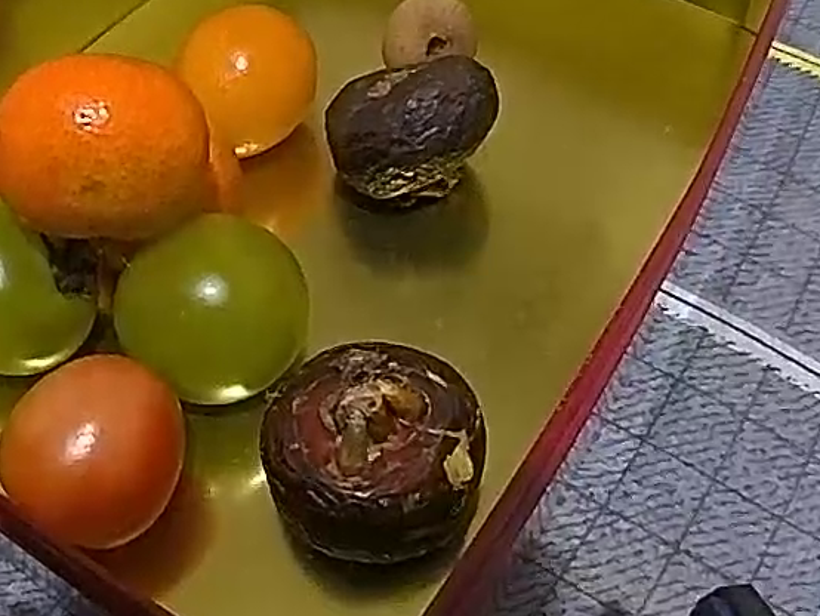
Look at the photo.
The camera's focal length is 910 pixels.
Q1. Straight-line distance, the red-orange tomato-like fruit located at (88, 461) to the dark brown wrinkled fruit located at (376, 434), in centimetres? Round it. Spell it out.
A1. five centimetres

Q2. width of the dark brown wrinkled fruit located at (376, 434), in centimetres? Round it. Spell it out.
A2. four centimetres

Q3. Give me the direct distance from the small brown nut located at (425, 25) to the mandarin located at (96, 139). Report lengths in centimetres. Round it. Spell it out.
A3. eleven centimetres

